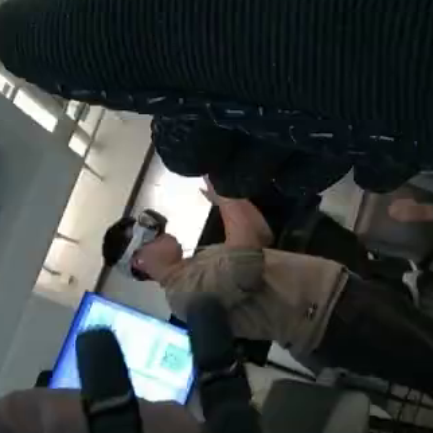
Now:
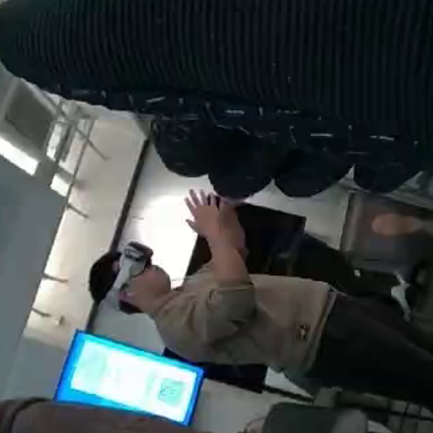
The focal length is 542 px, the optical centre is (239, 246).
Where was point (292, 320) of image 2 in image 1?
[301, 298]
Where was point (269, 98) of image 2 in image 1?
on the gripper
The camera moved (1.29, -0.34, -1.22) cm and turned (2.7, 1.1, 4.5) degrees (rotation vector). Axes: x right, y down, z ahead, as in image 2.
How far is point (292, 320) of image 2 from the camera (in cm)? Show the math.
Same point in image 1: (301, 298)
Lens distortion: small
Without the rotation = (301, 298) rotated by (-2.7, -1.1, -4.5) degrees = (296, 319)
Shift in x = 296 - 292 = 4 px, too small to triangulate
Estimated depth: about 142.2 cm
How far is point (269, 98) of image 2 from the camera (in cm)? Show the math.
Same point in image 1: it moves with the camera, so can't triangulate
Estimated depth: about 7.5 cm
